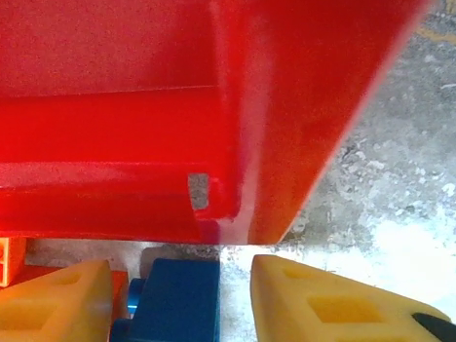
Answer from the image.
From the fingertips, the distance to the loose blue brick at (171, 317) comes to 10 millimetres.
